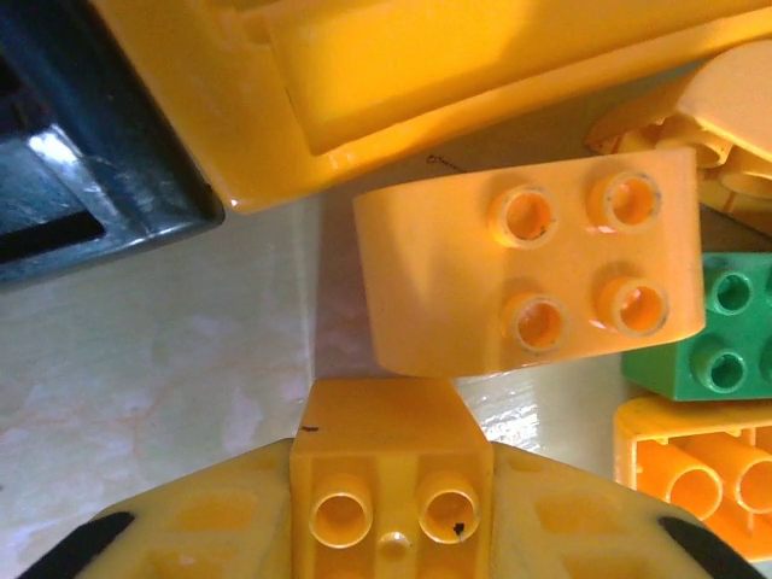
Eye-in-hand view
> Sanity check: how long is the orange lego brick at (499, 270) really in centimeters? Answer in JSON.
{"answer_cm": 5.5}
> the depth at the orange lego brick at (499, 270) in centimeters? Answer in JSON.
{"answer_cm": 7.1}
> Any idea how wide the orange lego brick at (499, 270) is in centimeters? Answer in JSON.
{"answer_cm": 3.0}
